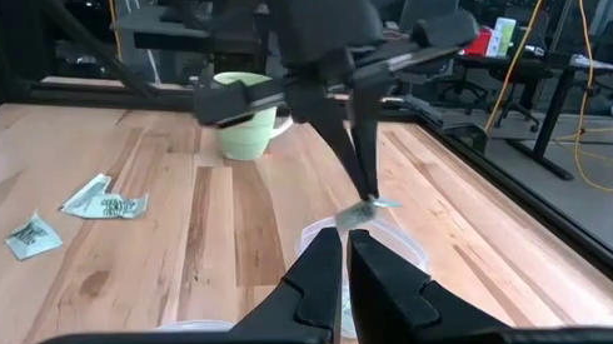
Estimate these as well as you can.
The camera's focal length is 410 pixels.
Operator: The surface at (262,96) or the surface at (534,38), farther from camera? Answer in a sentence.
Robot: The surface at (534,38) is the more distant one.
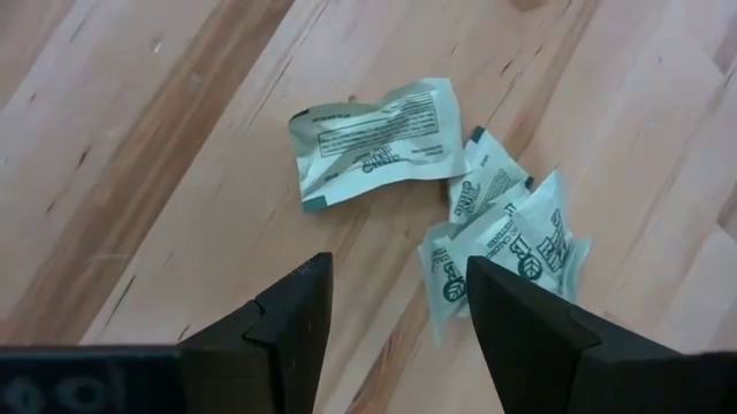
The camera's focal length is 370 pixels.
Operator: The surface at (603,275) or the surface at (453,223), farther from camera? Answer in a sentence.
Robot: The surface at (603,275) is the more distant one.
